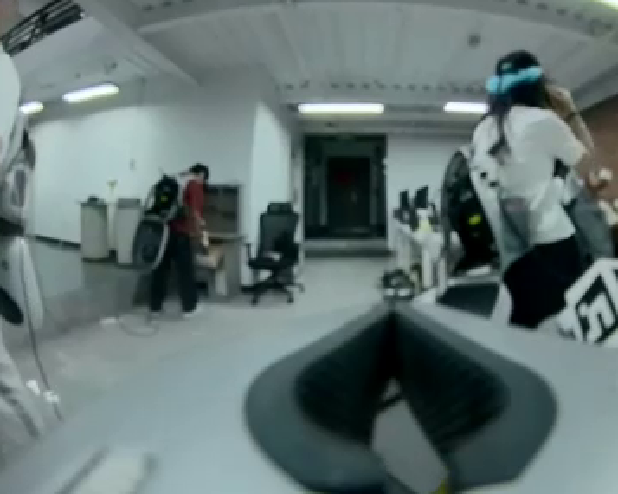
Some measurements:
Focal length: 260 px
Guess how far the spot at pixel (338, 73) is from the lens.
Answer: ~2.89 m.
Report the depth value at the spot at pixel (350, 58).
Answer: ~2.48 m.
How far from the camera would you say the spot at pixel (343, 259) is?
Answer: ~4.58 m.
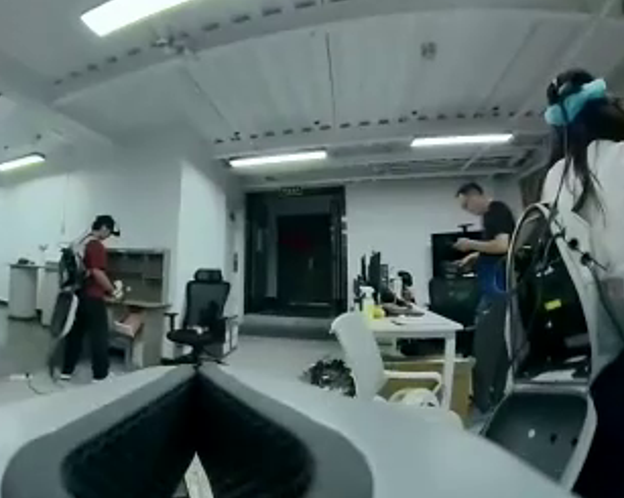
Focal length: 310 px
Guess how far the spot at pixel (460, 129) is from the lens.
Answer: ~3.55 m.
Report the depth value at the spot at pixel (116, 161).
Answer: ~3.04 m.
How far from the camera would you say the spot at pixel (100, 283) is?
Answer: ~2.05 m.
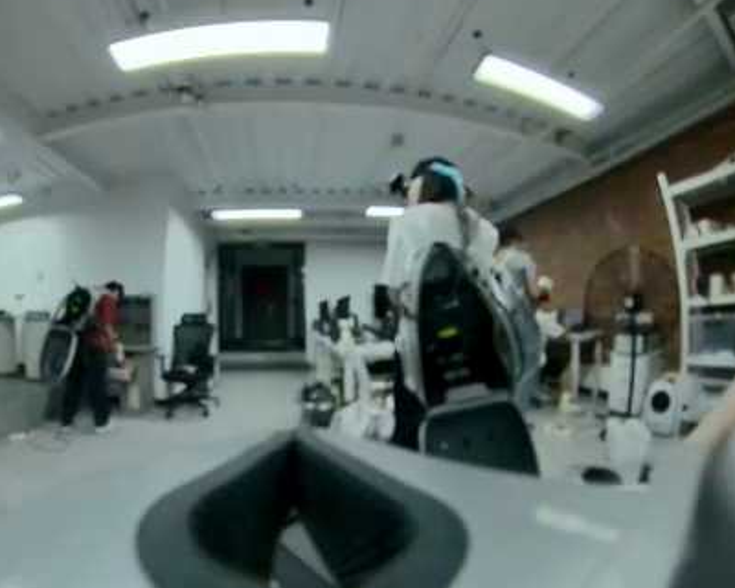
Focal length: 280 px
Guess how far the spot at pixel (497, 90) is from the lens.
Answer: ~2.06 m.
Report the depth value at the spot at pixel (199, 326).
Answer: ~2.63 m.
How far from the camera would you say the spot at pixel (226, 386) is?
Answer: ~3.19 m.
